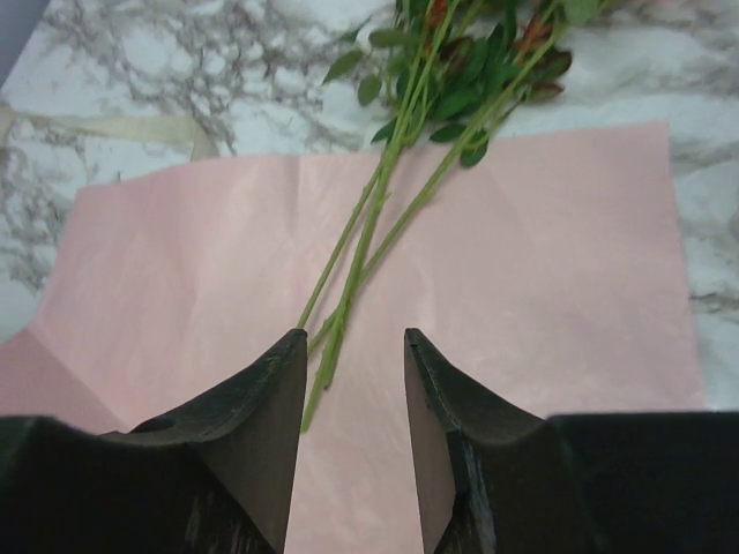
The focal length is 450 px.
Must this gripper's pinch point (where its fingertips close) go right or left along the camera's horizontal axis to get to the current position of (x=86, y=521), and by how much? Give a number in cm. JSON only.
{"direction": "left", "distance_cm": 2.0}

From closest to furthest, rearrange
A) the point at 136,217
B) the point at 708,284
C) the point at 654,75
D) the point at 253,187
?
the point at 708,284, the point at 654,75, the point at 253,187, the point at 136,217

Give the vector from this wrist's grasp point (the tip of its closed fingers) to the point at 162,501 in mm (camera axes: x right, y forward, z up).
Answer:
(-19, -95, -7)

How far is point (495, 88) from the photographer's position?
326 millimetres

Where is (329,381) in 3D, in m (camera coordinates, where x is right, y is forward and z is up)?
(-0.032, 0.338, -0.076)

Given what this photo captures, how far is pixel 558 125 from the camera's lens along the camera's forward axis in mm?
327

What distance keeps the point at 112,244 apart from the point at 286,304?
205mm

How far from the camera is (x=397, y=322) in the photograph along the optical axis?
0.332 meters

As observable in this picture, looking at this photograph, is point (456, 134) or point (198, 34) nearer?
point (456, 134)

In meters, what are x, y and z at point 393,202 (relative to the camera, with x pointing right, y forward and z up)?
(0.016, 0.352, 0.060)

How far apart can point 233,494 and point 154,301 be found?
0.378 m

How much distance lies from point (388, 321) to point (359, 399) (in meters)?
0.061

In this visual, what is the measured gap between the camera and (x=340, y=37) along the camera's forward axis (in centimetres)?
40.3

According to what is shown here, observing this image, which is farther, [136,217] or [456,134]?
[136,217]

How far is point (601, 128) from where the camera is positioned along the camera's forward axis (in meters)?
0.317

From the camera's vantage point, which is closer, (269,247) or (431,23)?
(431,23)

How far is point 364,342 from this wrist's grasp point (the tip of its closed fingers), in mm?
189

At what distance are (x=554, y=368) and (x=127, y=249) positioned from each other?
0.386 m

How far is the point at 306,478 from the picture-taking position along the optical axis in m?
0.329

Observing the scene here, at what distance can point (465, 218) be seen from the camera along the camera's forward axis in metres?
0.333

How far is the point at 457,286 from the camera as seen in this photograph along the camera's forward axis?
0.325 meters

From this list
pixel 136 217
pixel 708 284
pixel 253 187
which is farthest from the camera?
pixel 136 217

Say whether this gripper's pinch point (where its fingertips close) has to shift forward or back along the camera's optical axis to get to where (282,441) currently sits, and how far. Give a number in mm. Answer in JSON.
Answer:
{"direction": "back", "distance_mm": 43}

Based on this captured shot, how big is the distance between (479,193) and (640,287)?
124 mm

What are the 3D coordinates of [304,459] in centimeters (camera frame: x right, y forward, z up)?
(-5.0, 33.3, -13.3)

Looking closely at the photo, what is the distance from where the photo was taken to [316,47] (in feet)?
1.341

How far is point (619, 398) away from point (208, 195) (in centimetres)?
36.3
